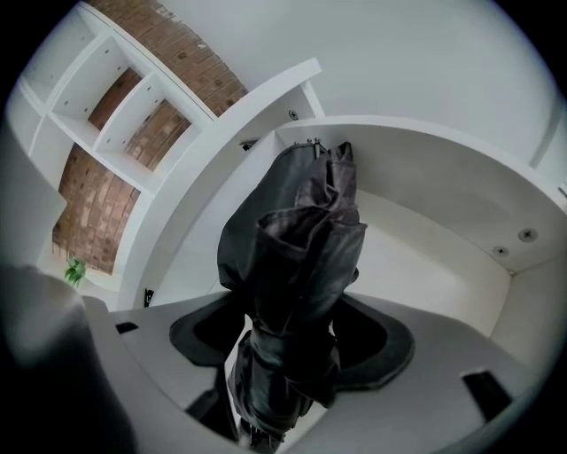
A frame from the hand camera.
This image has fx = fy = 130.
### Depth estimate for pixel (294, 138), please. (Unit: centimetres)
13cm

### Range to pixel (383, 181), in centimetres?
10cm

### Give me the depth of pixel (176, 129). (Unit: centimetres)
43cm

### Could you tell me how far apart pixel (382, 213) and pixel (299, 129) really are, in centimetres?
12cm

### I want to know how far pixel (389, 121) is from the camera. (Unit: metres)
0.06m

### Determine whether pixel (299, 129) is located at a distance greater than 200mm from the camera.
Nope

